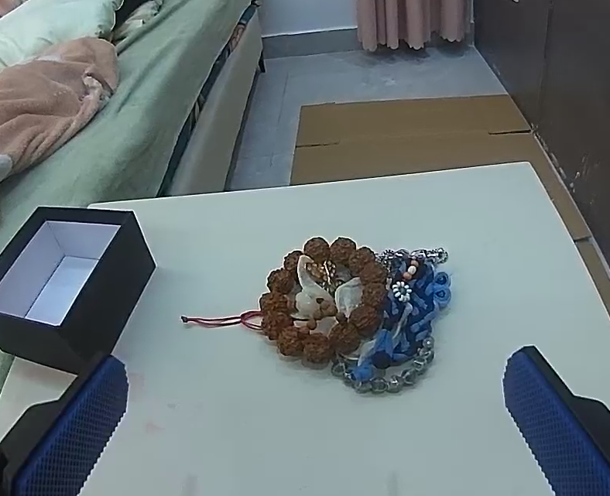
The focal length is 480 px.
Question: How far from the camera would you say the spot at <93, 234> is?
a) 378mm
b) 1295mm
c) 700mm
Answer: a

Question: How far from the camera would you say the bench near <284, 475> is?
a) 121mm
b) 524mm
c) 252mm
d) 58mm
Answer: c

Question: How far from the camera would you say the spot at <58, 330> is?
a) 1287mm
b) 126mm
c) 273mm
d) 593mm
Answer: c

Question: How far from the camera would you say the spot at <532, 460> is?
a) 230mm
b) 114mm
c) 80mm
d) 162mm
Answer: a

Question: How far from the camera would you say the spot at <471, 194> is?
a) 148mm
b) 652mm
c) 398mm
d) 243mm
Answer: c

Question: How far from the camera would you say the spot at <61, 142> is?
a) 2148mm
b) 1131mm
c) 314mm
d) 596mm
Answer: d

